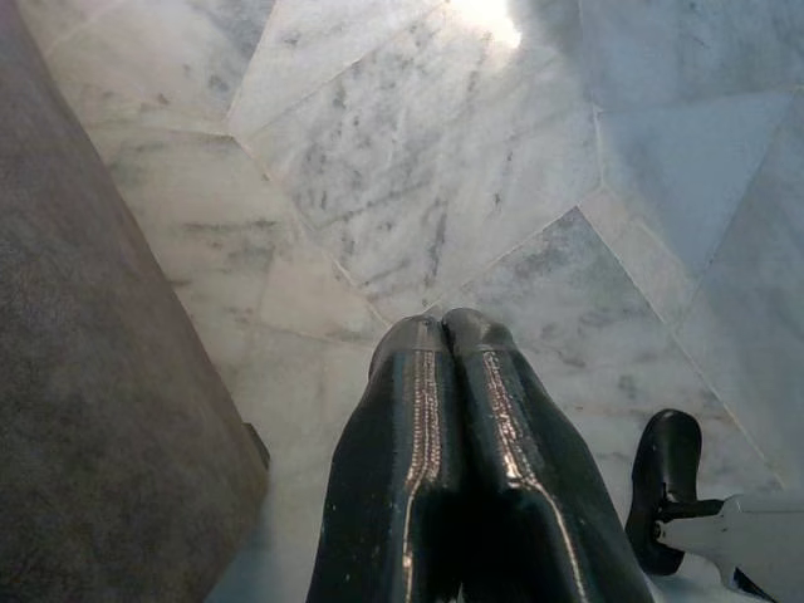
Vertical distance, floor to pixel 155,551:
15.9 inches
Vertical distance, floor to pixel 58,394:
16.3 inches
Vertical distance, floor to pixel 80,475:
16.7 inches
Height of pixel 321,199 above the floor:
0.0 inches
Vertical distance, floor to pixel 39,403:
16.8 inches
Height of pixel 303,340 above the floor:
0.0 inches
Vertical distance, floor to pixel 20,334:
16.3 inches
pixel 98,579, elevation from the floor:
17.4 inches
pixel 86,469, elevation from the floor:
16.5 inches
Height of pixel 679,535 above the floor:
3.1 inches
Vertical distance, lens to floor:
25.3 inches
